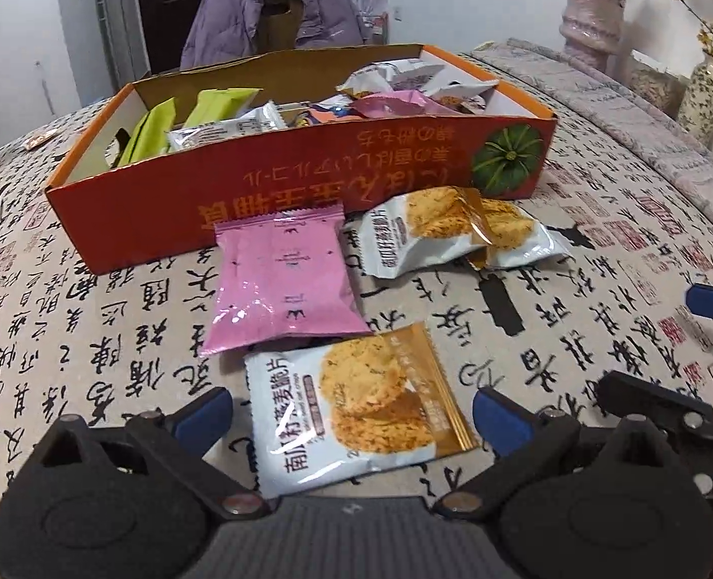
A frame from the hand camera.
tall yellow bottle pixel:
tall yellow bottle not found
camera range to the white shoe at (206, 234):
white shoe not found
